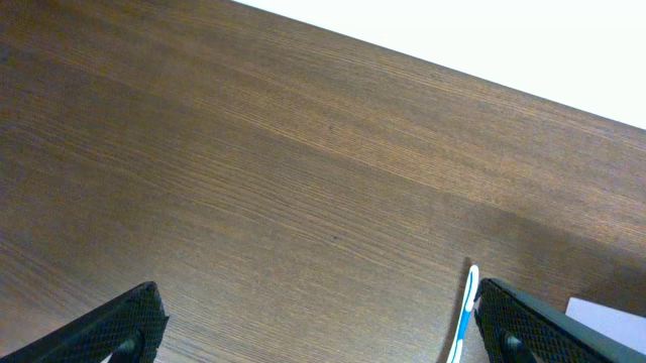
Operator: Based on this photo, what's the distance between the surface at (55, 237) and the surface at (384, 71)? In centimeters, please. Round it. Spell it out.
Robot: forty-three centimetres
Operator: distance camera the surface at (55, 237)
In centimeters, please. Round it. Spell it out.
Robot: thirty-seven centimetres
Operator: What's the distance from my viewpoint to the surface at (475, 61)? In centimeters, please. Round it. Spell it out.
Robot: thirty-nine centimetres
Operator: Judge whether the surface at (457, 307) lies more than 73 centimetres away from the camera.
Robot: no
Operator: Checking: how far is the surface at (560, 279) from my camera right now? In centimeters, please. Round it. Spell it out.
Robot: thirty-six centimetres
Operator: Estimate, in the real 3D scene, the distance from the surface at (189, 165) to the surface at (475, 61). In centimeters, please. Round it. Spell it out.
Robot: thirty-six centimetres
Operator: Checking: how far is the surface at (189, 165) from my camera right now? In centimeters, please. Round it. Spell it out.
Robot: thirty-eight centimetres
